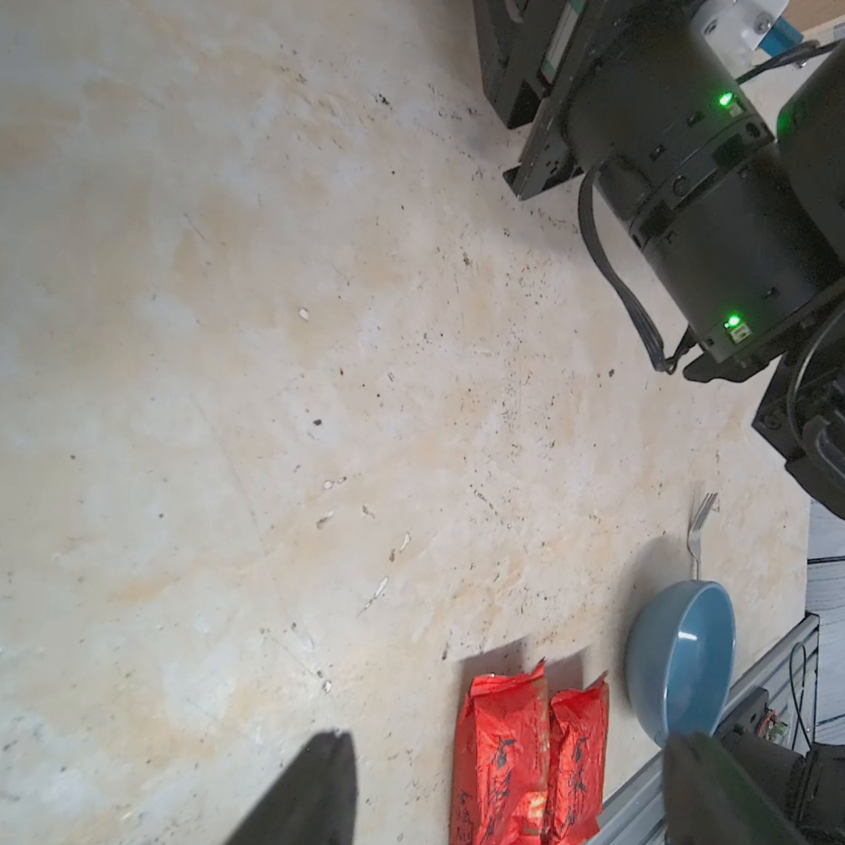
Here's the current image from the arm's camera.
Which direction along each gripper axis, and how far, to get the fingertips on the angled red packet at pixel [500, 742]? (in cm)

right: 0.3 cm, down: 17.2 cm and forward: 12.4 cm

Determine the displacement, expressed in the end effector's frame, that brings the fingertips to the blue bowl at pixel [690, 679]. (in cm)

right: 15.0 cm, down: 26.7 cm and forward: 24.1 cm

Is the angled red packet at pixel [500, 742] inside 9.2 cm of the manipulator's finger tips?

no

